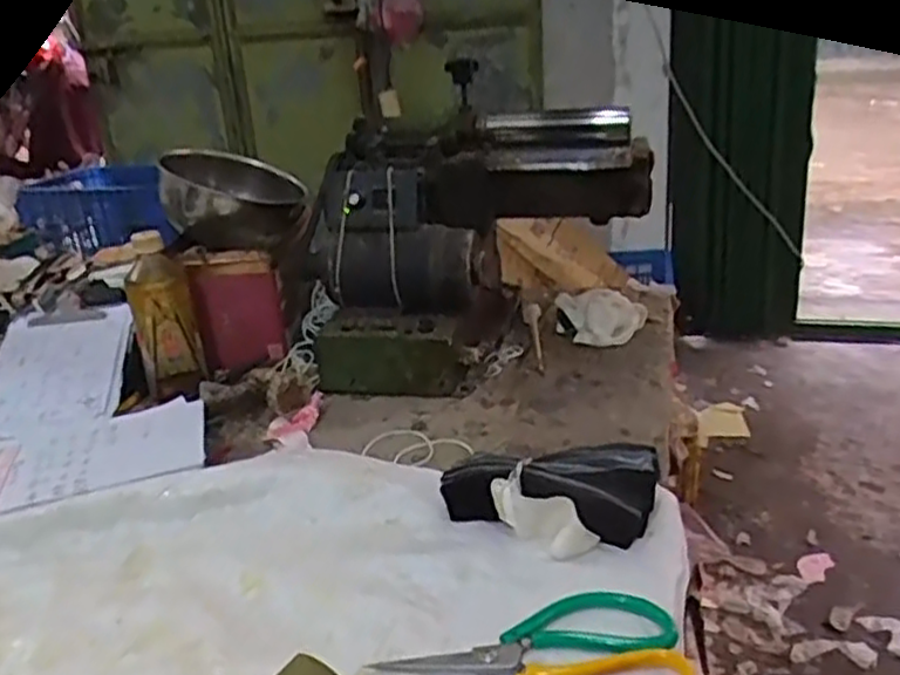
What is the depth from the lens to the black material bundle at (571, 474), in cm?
62.0
